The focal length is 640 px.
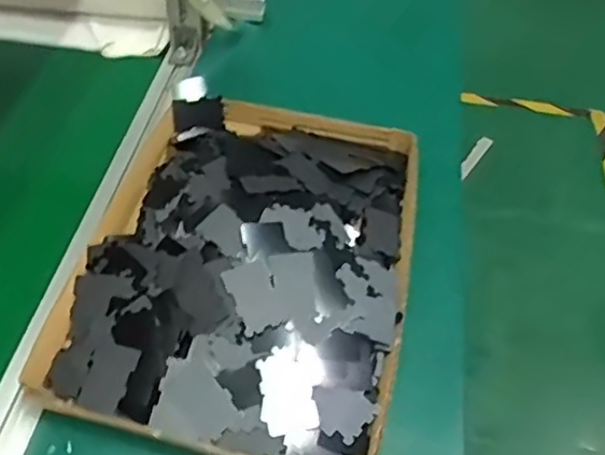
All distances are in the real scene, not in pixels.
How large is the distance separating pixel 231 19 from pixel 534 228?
1032 millimetres

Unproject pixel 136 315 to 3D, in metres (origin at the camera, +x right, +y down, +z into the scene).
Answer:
(-0.128, 0.067, 0.486)

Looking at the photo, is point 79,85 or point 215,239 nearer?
point 215,239

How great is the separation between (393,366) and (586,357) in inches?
43.66

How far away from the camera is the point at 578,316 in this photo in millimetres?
1470

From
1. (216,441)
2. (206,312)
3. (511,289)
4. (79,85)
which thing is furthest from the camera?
(511,289)

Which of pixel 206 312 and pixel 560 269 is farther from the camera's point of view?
pixel 560 269

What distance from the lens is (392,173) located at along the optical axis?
61.7 cm

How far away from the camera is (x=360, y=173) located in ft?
1.977

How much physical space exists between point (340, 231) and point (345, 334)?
9.9cm

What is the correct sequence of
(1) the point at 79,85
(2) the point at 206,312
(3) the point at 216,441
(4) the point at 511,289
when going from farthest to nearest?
(4) the point at 511,289, (1) the point at 79,85, (2) the point at 206,312, (3) the point at 216,441

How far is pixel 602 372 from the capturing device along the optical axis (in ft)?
4.620

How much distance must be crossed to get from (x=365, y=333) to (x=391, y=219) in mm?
136

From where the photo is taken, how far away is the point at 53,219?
3.094ft

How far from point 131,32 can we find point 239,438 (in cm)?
54.0

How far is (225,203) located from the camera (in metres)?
0.534

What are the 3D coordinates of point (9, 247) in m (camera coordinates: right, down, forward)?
(-0.446, 0.031, 0.943)

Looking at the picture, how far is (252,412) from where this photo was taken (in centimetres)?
45.1

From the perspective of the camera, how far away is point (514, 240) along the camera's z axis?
1504 mm

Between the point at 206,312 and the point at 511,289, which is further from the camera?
the point at 511,289

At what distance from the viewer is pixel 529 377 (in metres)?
1.381

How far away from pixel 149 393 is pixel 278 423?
0.094 meters

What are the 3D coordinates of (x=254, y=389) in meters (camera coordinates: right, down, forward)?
(-0.035, 0.115, 0.460)
